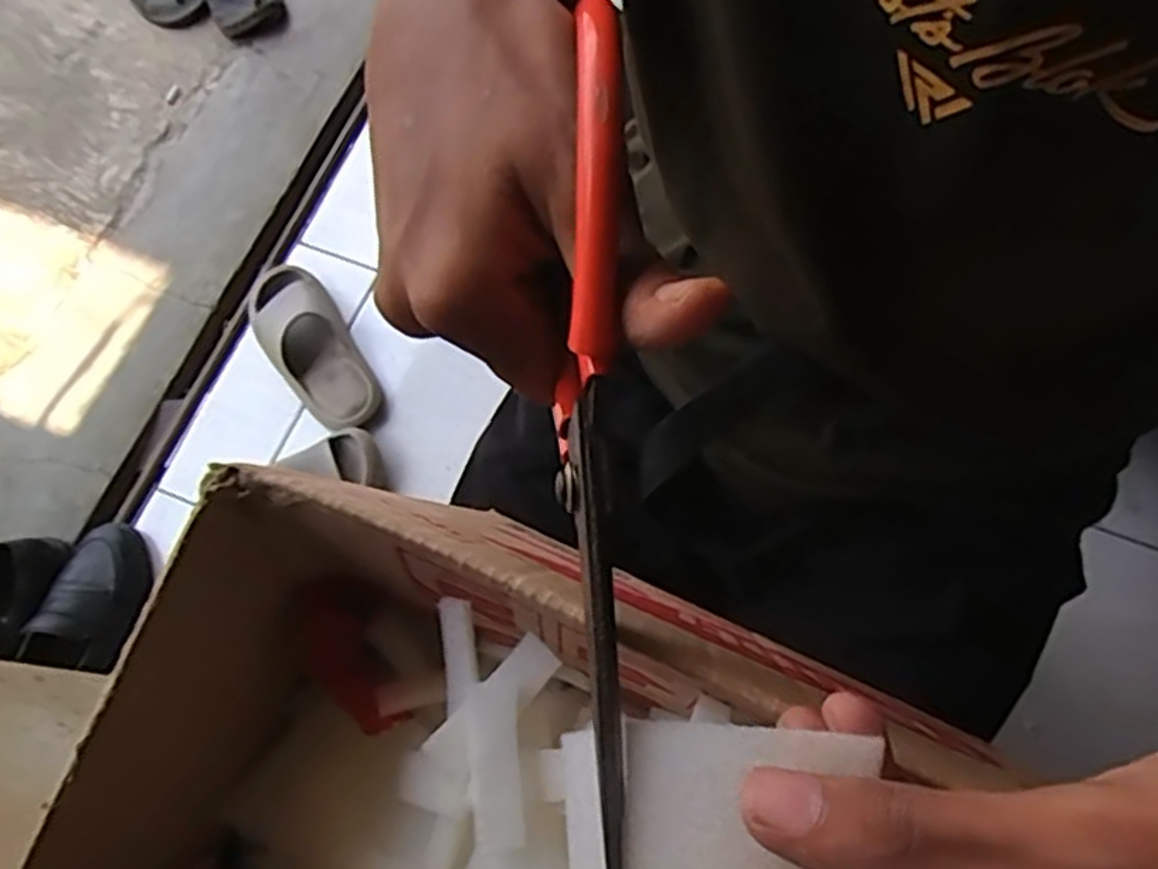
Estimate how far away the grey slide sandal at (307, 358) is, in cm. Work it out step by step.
Edges: (264, 272), (367, 428)
Real size ≈ 25.1 cm
Size in the image = sqrt((367 - 264)^2 + (428 - 272)^2) = 187 px
Focal length ≈ 830 px
Distance = focal length * real size / size in the image = 830 * 25.1 / 187 = 111.4 cm
